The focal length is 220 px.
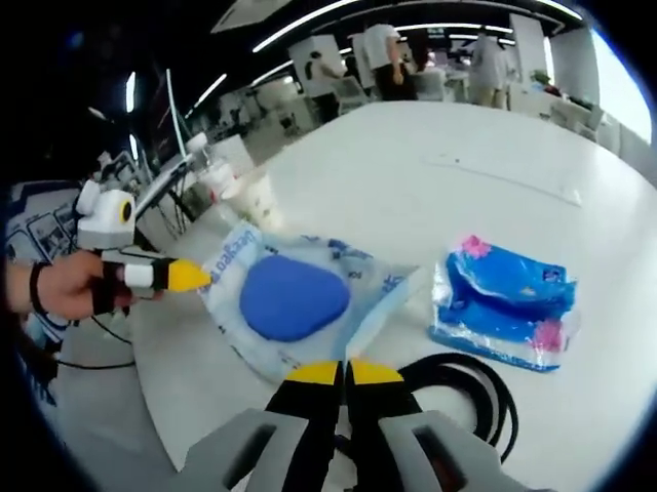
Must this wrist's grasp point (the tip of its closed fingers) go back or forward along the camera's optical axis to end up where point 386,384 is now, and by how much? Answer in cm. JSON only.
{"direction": "back", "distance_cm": 5.1}

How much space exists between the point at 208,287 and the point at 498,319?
0.271m

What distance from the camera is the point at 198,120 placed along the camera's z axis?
10.300 ft

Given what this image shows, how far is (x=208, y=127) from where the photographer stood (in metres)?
3.323

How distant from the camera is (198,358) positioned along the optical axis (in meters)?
0.193

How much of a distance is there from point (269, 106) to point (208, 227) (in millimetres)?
4113

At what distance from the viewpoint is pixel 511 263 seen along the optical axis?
161 millimetres

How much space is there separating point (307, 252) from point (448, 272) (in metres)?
0.126

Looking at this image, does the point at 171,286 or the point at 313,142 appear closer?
the point at 171,286

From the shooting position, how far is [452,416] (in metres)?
0.105

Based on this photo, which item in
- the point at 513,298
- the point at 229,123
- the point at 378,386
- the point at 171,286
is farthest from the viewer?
the point at 229,123

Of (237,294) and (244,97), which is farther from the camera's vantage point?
(244,97)

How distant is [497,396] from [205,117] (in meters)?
5.106

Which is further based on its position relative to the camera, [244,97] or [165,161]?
[244,97]

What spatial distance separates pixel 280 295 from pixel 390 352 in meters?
0.098

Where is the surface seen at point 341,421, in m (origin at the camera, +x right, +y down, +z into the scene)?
(0.002, 0.122, 0.125)

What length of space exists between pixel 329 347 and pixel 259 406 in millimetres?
96

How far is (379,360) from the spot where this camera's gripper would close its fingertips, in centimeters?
4.1

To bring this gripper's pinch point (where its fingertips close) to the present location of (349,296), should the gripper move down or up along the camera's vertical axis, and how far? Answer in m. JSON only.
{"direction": "up", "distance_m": 0.026}

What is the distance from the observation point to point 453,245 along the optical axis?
0.663 feet

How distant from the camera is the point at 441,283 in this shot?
0.154 meters

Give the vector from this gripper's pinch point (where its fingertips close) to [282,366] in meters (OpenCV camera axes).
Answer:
(-0.049, 0.020, 0.002)

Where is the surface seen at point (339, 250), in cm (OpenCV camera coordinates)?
(0.1, -0.4, 18.6)

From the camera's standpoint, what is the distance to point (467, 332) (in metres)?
0.139

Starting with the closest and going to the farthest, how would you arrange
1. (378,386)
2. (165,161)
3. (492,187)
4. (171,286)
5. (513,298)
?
1. (378,386)
2. (513,298)
3. (171,286)
4. (492,187)
5. (165,161)

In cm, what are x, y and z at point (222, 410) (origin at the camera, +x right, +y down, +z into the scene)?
(-11.2, 14.9, 14.6)

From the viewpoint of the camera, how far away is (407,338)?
158 mm
